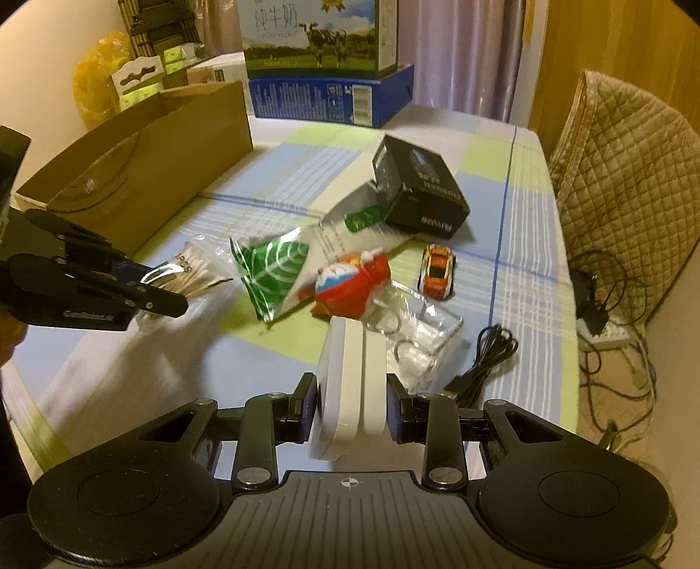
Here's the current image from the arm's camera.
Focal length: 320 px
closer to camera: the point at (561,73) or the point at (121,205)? The point at (121,205) sits closer.
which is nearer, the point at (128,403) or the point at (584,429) It looks like the point at (128,403) is nearer.
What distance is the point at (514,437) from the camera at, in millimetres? I'd estimate 67 mm.
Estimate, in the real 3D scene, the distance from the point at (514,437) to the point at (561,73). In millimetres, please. About 707 mm apart.
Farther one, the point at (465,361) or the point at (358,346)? The point at (465,361).
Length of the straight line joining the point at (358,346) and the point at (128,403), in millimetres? About 221 mm.
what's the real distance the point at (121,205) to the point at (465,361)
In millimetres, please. Somewhere around 390 mm.
